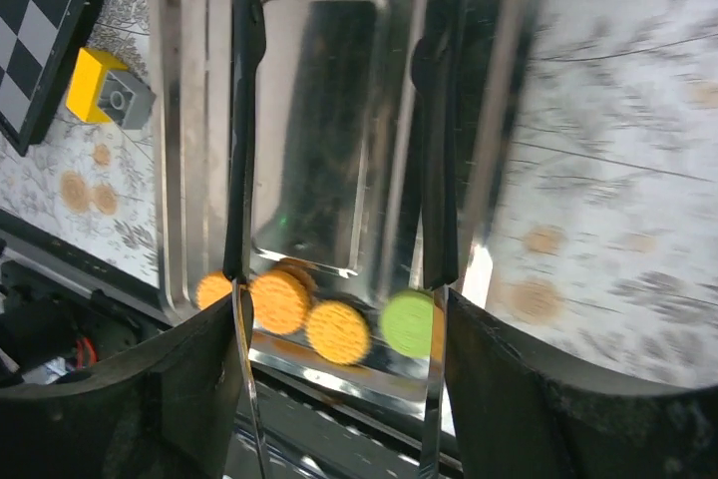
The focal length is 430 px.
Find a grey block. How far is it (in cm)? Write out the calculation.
Location: (126, 97)
Endpoints: (101, 88), (149, 112)
Apparent size = sqrt((149 - 101)^2 + (112 - 88)^2) = 54 px
Physical size: about 3.9 cm
Distance = focal length * physical size / apparent size = 430 * 3.9 / 54 = 31.1 cm
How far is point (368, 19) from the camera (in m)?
0.255
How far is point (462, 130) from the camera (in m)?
0.250
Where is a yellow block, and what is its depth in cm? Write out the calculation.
Location: (97, 60)
Endpoints: (86, 122), (105, 51)
Apparent size = sqrt((105 - 86)^2 + (122 - 51)^2) = 73 px
Physical size: about 5.6 cm
Distance = focal length * physical size / apparent size = 430 * 5.6 / 73 = 33.0 cm
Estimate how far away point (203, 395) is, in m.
0.099
